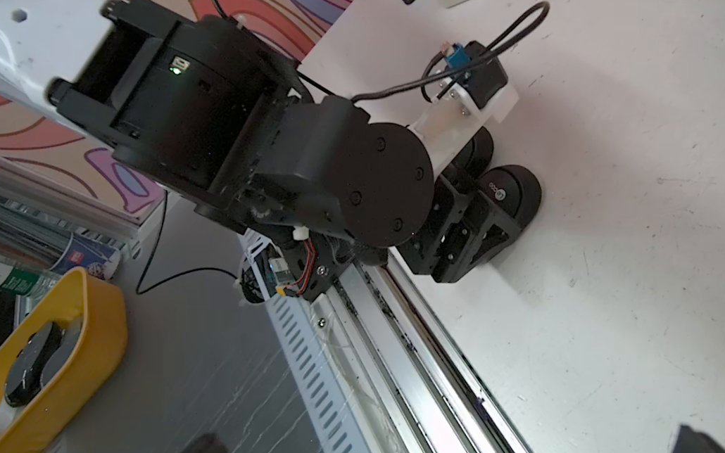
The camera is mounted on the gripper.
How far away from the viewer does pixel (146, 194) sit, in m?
It's roughly 0.818 m from the lens.
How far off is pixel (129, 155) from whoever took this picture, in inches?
The camera is 9.8 in from pixel (129, 155).
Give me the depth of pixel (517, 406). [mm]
About 353 mm.
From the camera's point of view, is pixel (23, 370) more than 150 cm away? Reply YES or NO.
NO
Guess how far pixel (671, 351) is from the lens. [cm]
Roughly 29.3 cm.
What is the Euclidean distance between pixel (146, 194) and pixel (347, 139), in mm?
~675 mm
